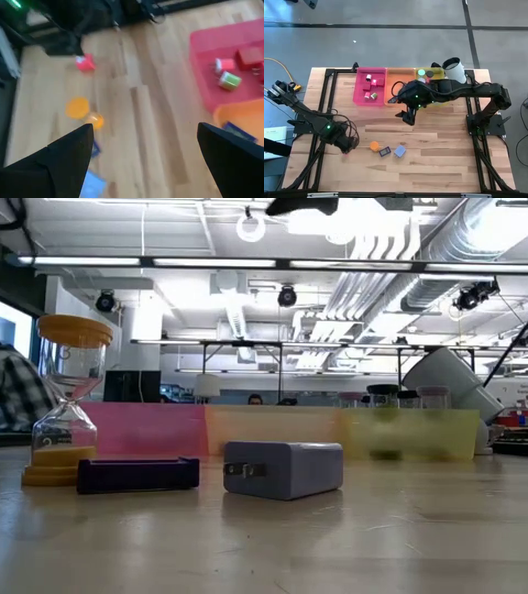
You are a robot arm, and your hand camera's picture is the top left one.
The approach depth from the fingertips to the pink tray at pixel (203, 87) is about 10.4 inches.
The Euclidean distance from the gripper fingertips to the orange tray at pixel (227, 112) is 12.0 inches.
